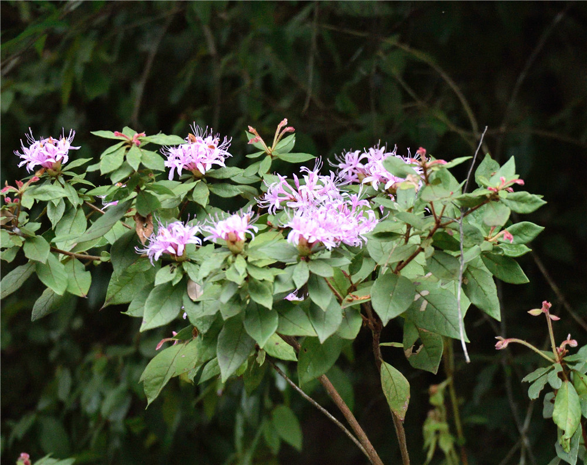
Question: Report the point-to-point distance between the pink azalea flower at pixel (x=331, y=225) and the pale pink flower at pixel (x=300, y=191). (Unit: metres) Round it.
Answer: The distance is about 0.11 m.

Question: How long would the pale pink flower at pixel (x=300, y=191) be if I held it up to a ruler? (Unit: metres) Round it.
Answer: 0.08 m.

Question: Which of the two, the pink azalea flower at pixel (x=331, y=225) or the bare stick at pixel (x=462, y=256), is bigger when measured along its longest axis?
Answer: Looks like the bare stick.

Question: Measure the width of the white and pink blossom at pixel (x=197, y=153) from the image. (Unit: metres) Round it.
Answer: That'd be about 0.07 m.

Question: From the camera's point of view, which is nearer: the pale pink flower at pixel (x=300, y=191) or the bare stick at pixel (x=462, y=256)?
Answer: That's the bare stick.

